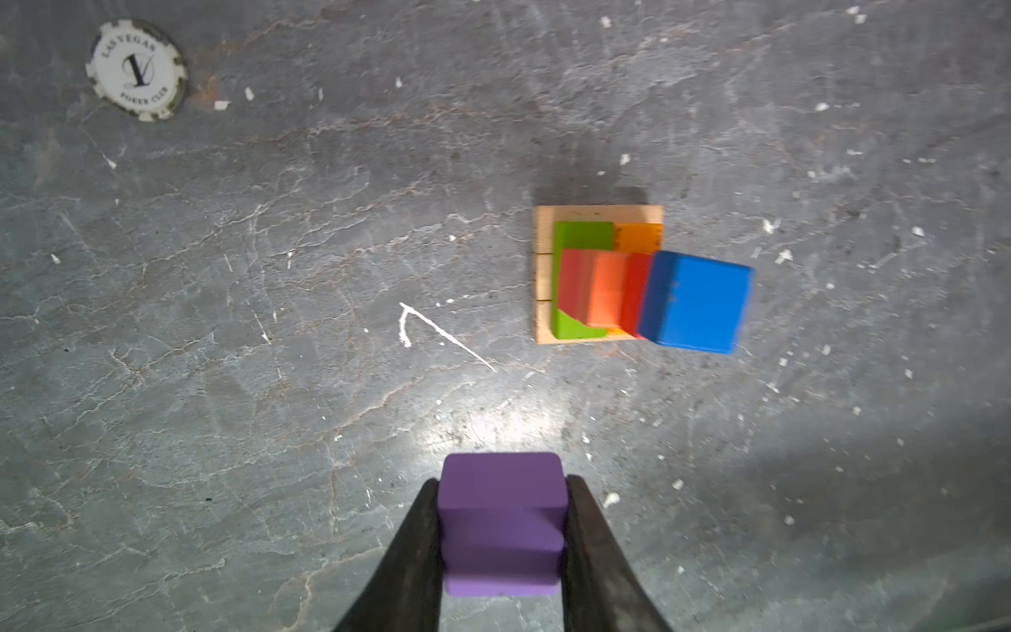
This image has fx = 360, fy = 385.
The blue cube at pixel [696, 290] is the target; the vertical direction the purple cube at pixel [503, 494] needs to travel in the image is up.
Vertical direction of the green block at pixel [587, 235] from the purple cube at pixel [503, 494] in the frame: up
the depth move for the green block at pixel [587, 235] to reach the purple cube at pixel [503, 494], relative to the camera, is closer
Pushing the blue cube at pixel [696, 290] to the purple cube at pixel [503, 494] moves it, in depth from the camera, closer
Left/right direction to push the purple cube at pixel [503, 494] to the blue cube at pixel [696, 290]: right.
